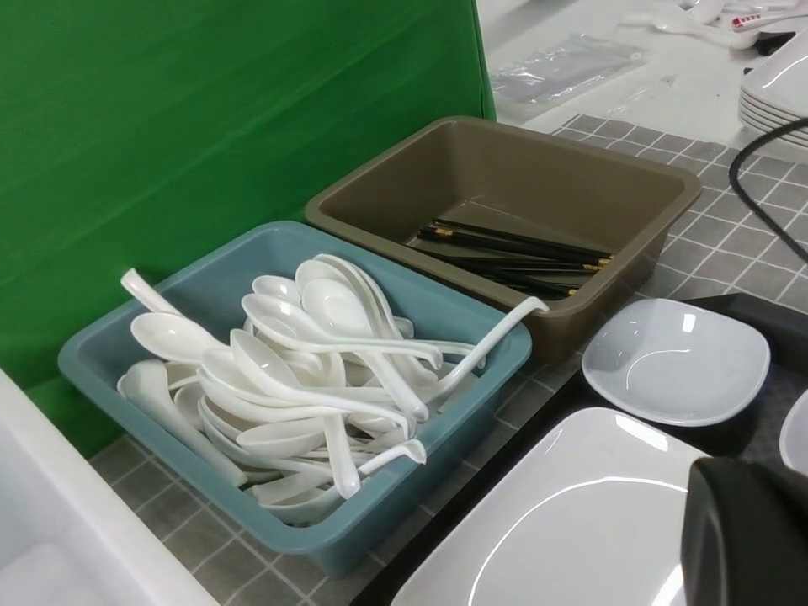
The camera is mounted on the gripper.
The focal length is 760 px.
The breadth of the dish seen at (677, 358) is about 0.127 meters.
